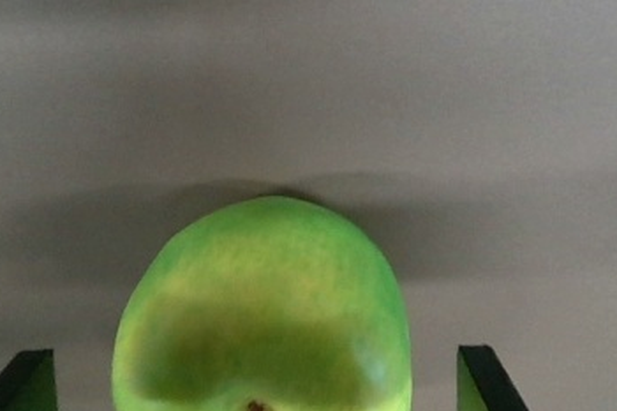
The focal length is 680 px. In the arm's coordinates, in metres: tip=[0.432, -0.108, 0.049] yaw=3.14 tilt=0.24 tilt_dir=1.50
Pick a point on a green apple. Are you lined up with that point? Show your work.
Green apple: at (260, 373)
Going straight down, the gripper lands at: (257, 357)
Offset right in the image: about 0.001 m
Offset up in the image: about -0.004 m
Image right, in the arm's axes = (cos(yaw), sin(yaw)) = (cos(3.14), sin(3.14)) = (-1.000, 0.002)
Image up, in the arm's axes = (-sin(yaw), cos(yaw)) = (-0.002, -1.000)
Move = offset right * image right + offset up * image up = 0.001 * (-1.000, 0.002) + (-0.004) * (-0.002, -1.000) = (-0.001, 0.004) m
Target = tip + move = (0.432, -0.108) + (-0.001, 0.004) = (0.431, -0.104) m
Distance to move = sqrt((-0.001)^2 + 0.004^2) = 0.004 m
Lined up (within 0.02 m)? 0.004 < 0.02, so yes
